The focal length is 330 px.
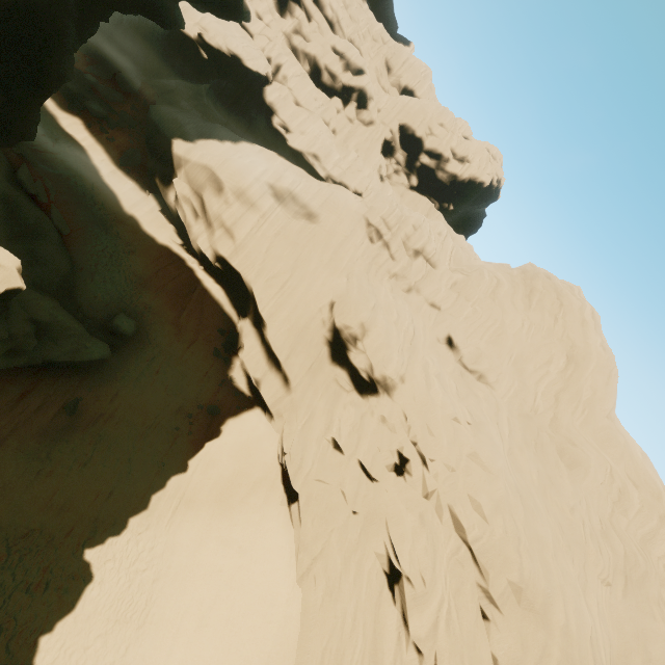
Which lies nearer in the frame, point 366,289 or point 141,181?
point 366,289

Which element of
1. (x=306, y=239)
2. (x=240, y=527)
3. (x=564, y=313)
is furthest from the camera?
(x=564, y=313)

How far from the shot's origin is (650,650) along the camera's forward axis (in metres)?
16.5

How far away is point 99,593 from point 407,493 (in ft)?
48.4

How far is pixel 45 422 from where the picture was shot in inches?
577

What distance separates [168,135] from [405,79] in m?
33.4

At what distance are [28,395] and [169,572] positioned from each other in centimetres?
1014

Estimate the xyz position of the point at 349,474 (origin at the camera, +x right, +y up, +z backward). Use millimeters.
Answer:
(1003, -8298, -19453)

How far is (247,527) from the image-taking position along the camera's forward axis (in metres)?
17.8

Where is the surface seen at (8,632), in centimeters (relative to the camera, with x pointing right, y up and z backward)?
(-1119, -1036, -1149)

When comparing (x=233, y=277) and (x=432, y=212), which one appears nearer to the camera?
(x=233, y=277)

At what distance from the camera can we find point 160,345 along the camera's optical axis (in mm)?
20703

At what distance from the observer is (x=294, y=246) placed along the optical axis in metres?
25.2

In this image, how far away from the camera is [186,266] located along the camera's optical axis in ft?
81.8

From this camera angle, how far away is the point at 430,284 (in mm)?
27750

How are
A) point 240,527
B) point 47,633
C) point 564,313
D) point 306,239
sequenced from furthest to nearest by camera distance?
point 564,313, point 306,239, point 240,527, point 47,633

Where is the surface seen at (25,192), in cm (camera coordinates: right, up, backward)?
(-1505, 685, -1630)

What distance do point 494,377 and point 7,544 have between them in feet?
88.1

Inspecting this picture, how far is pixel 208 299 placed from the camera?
79.0 ft

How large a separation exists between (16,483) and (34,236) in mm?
11158

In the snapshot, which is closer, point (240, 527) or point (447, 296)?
point (240, 527)

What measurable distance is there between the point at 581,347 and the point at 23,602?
3417cm

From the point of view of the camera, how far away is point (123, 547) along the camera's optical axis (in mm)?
15008
